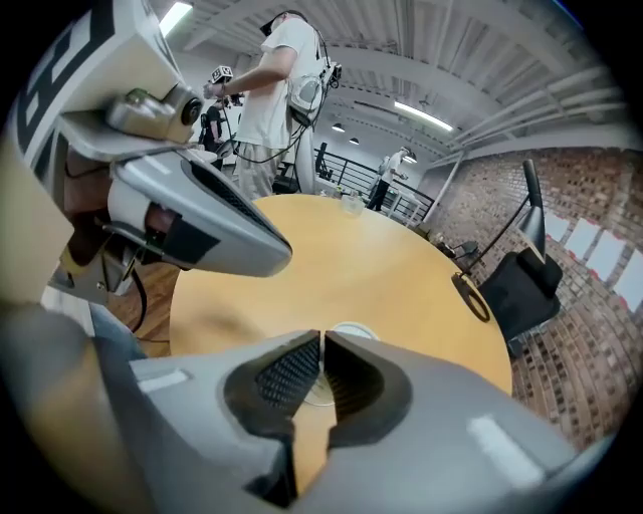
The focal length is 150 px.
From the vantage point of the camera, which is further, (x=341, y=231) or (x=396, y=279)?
(x=341, y=231)

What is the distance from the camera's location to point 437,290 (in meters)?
0.377

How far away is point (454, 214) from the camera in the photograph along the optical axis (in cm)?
255.4

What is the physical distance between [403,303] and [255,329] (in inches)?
11.17

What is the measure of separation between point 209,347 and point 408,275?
45.1cm

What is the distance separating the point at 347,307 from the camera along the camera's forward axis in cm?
24.5

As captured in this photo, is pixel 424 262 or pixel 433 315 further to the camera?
pixel 424 262

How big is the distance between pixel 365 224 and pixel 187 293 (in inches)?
22.78

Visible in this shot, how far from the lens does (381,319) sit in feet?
0.801

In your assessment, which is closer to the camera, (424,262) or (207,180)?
(207,180)

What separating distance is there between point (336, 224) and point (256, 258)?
44.0 cm

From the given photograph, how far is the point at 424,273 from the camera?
0.428 meters

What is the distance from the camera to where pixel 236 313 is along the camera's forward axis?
17.9 cm

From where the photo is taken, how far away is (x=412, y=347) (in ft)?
0.696

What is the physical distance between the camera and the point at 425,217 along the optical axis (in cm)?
389.8

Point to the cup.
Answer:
(353,328)

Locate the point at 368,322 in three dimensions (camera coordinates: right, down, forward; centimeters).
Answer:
(7.5, 11.1, 23.2)

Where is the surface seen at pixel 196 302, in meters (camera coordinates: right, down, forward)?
(-0.174, 0.065, 0.167)
